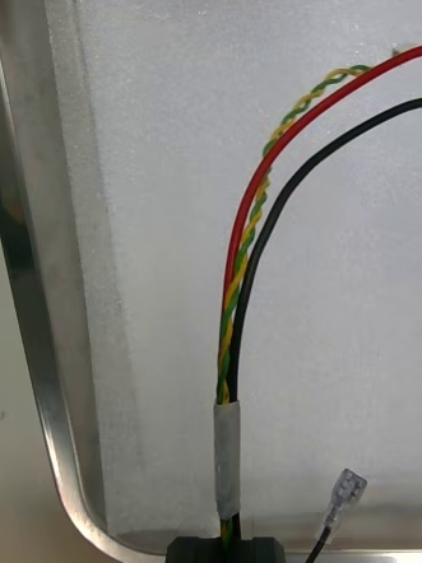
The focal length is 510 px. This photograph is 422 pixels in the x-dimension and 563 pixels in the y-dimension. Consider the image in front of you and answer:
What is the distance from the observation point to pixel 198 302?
187 millimetres

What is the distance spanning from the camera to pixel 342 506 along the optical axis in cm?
19.1

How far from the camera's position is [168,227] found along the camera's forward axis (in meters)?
0.184

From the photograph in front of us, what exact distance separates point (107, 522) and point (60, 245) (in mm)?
107

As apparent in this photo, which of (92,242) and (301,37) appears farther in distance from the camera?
(92,242)

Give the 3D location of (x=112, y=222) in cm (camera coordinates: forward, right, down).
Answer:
(18.6, -3.6, -2.1)

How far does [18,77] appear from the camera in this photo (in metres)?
0.162

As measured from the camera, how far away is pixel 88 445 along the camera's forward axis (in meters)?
0.186

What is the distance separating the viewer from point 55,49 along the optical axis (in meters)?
0.176

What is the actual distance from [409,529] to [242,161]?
149 millimetres

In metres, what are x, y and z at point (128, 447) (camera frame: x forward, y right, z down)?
(0.198, -0.033, 0.066)

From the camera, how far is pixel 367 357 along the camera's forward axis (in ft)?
0.600

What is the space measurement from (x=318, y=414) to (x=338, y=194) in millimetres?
83

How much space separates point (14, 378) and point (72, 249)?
7.0cm

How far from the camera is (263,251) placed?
0.592 feet

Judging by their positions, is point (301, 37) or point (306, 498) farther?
point (306, 498)

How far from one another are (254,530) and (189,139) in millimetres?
154

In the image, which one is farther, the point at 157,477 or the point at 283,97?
the point at 157,477

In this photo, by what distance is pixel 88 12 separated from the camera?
17.3 centimetres

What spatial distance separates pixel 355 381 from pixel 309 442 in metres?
0.031

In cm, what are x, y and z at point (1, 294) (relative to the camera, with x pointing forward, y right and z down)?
(20.8, -8.5, 0.6)
